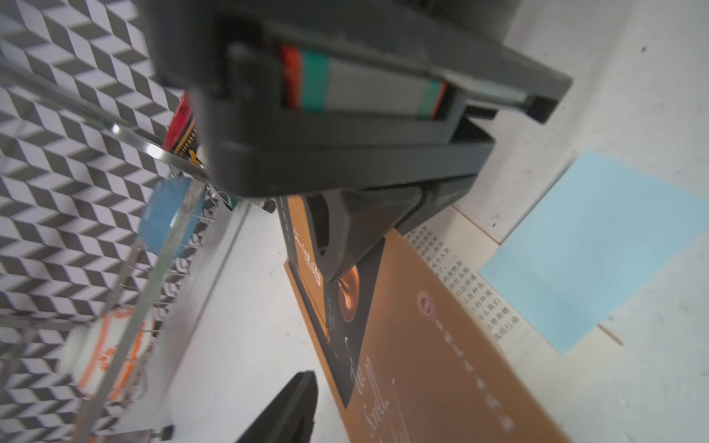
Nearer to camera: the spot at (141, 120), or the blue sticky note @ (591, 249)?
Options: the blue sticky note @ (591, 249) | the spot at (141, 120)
the blue sticky note @ (591, 249)
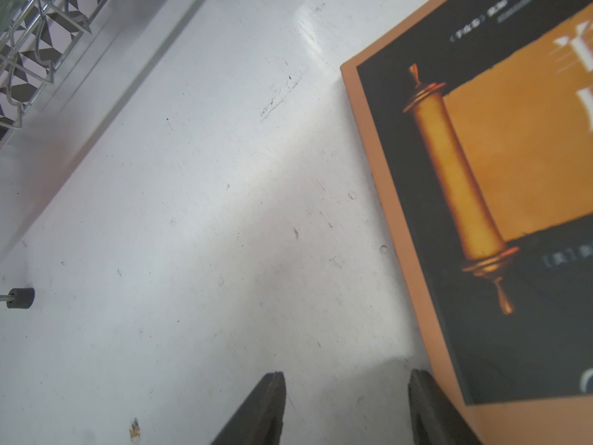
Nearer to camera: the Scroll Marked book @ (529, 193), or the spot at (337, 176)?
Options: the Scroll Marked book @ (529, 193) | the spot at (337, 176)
the Scroll Marked book @ (529, 193)
